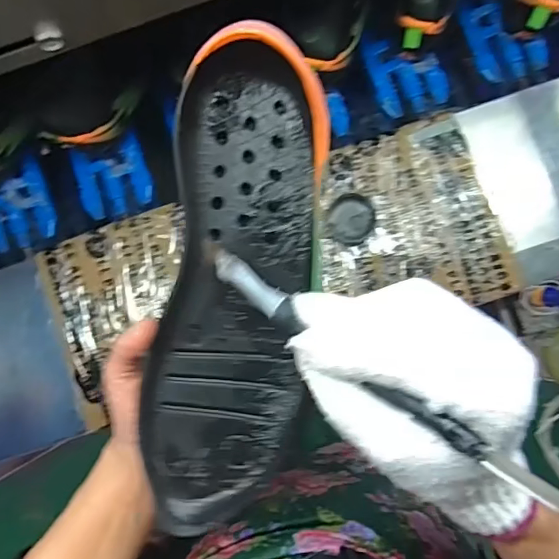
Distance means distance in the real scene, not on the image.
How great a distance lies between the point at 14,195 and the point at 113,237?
0.546 ft

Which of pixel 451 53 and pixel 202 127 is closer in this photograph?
pixel 202 127

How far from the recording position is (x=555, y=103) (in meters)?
1.25

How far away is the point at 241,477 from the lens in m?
0.30

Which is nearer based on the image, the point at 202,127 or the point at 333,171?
the point at 202,127

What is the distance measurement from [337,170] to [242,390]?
40.7 cm

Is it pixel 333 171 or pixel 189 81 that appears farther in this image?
pixel 333 171

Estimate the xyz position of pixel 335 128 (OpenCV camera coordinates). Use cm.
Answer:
(7.6, -20.5, 68.9)

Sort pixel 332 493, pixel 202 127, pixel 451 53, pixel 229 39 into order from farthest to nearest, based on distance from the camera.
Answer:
pixel 451 53, pixel 332 493, pixel 202 127, pixel 229 39

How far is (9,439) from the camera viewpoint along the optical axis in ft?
2.58

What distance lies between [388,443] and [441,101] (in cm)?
57.7

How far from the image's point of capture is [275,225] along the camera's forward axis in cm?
29.0

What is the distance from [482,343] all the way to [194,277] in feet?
0.51

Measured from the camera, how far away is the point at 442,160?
25.26 inches

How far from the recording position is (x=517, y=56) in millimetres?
681

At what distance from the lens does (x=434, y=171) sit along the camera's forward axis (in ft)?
2.10

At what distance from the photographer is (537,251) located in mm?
644

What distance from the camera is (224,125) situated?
281 mm

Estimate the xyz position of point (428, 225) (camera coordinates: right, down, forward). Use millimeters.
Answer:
(188, -68, 637)

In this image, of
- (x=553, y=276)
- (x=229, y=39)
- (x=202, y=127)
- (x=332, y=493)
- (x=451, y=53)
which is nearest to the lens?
(x=229, y=39)

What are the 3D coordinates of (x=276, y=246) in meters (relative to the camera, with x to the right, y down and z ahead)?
(-0.002, -0.019, 0.292)

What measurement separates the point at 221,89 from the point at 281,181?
0.06 meters
